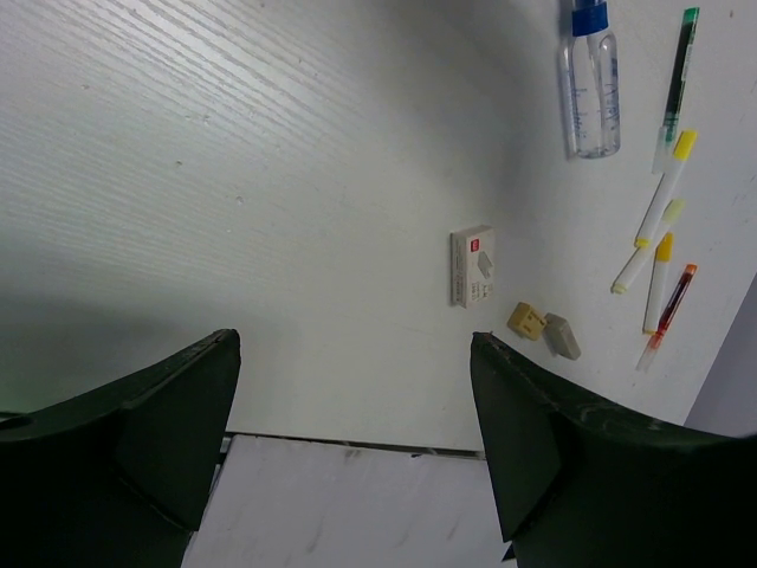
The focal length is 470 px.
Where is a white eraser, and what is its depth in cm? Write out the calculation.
Pixel: (474, 243)
Endpoints: (473, 228), (473, 303)
Span in pixels = 303 − 228 = 75 px
Physical span ≈ 5.5 cm
Depth = focal length × physical span ÷ span in pixels = 470 × 5.5 ÷ 75 = 34.5 cm
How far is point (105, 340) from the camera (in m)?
0.23
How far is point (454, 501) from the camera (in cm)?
43.1
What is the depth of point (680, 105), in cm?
42.9
